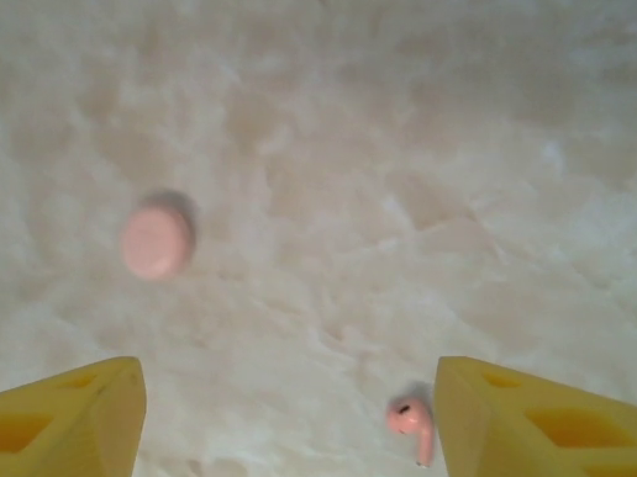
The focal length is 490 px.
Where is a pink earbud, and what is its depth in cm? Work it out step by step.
Location: (408, 414)
Edge pixels: (396, 402), (432, 448)
Size in pixels = √((432 − 396)² + (448 − 402)²) = 58 px
True size ≈ 2.8 cm
Depth = focal length × true size / size in pixels = 490 × 2.8 / 58 = 23.7 cm
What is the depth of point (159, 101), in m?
0.35
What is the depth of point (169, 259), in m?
0.30
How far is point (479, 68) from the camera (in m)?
0.28
